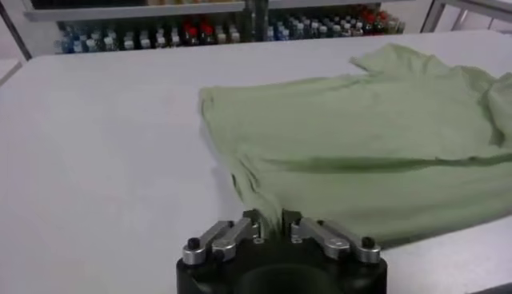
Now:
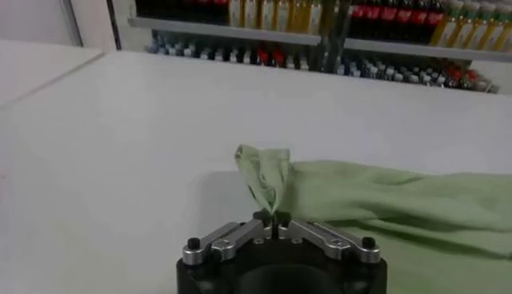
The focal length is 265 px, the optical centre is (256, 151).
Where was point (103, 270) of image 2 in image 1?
[126, 266]
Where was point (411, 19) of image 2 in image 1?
out of view
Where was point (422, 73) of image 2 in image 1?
[342, 22]
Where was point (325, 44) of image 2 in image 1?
[250, 8]
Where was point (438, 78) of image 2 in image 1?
[356, 24]
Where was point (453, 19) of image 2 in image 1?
out of view
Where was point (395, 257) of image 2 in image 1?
[353, 187]
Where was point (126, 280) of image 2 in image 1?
[149, 267]
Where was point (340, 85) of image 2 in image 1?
[276, 51]
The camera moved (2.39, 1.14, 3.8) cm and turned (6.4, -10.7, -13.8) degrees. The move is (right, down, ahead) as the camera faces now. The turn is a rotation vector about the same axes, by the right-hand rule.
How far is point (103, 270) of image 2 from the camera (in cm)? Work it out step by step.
Match in image 1: (126, 266)
Lens distortion: small
Corrected for the turn = (126, 266) rotated by (-6.4, 10.7, 13.8) degrees = (152, 264)
Parallax in x = 152 - 103 = 49 px
Pixels from centre = 152 - 256 = -104 px
Depth = (focal length * move right - pixels from centre * move ahead) / parallax = (265 * 2.39 - (-104) * 3.8) / 49 = (633.35 - (-395.2)) / 49 = 1028.55 / 49 = 21.0 cm
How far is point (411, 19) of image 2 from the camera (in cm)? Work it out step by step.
Match in image 1: out of view, so can't triangulate
Depth by eye ~ 117.2 cm
